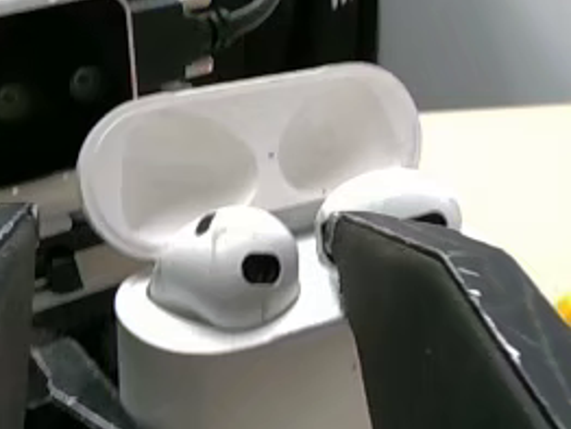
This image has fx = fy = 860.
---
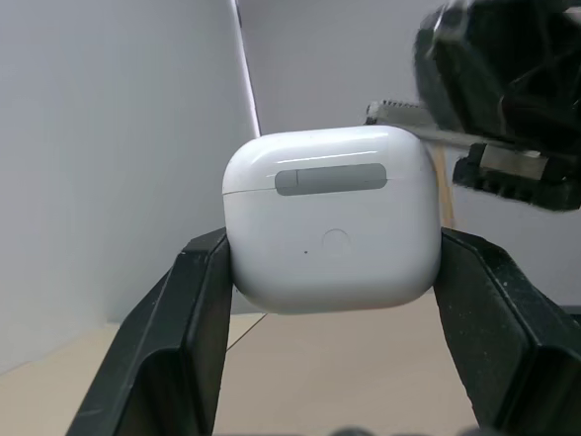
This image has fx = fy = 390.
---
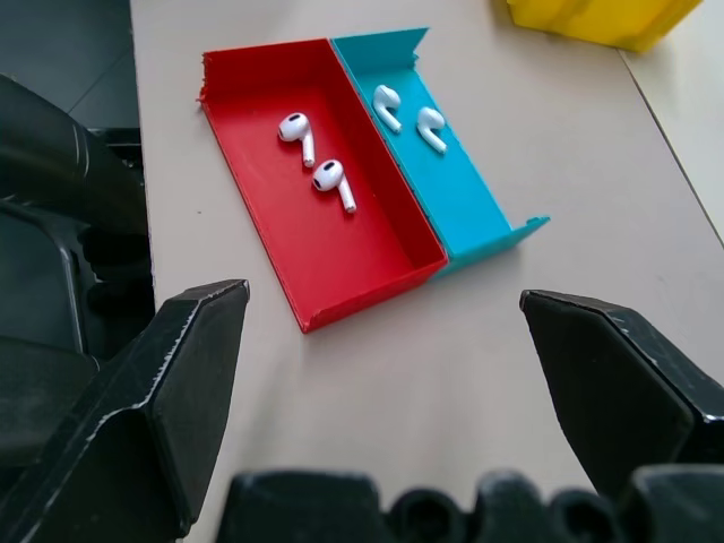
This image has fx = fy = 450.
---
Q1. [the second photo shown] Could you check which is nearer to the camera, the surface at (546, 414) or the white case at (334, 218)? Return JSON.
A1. {"answer": "surface at (546, 414)"}

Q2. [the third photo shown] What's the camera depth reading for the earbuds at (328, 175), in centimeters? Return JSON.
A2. {"answer_cm": 24.0}

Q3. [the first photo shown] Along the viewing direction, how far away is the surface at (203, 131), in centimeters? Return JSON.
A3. {"answer_cm": 16.7}

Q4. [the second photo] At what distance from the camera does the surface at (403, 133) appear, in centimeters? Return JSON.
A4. {"answer_cm": 8.5}

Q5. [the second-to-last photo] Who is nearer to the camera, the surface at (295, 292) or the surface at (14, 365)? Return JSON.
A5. {"answer": "surface at (295, 292)"}

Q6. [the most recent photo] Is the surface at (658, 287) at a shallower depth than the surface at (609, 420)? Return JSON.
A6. {"answer": false}

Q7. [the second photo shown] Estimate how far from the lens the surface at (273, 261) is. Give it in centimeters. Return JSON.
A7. {"answer_cm": 8.7}

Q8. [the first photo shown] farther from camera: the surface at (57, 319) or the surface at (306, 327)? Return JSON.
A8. {"answer": "surface at (57, 319)"}

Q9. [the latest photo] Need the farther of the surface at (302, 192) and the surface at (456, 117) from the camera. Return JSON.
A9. {"answer": "surface at (456, 117)"}

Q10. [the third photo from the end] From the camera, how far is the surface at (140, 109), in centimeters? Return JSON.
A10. {"answer_cm": 16.4}

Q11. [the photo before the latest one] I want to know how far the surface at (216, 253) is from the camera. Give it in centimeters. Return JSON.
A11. {"answer_cm": 8.3}

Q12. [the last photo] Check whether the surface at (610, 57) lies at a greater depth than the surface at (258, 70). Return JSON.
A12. {"answer": true}

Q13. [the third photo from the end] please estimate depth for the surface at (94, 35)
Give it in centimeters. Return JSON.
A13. {"answer_cm": 18.1}

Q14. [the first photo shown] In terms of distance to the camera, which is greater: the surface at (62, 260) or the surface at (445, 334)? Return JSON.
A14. {"answer": "surface at (62, 260)"}

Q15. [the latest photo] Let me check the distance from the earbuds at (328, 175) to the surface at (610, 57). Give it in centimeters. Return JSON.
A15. {"answer_cm": 31.4}

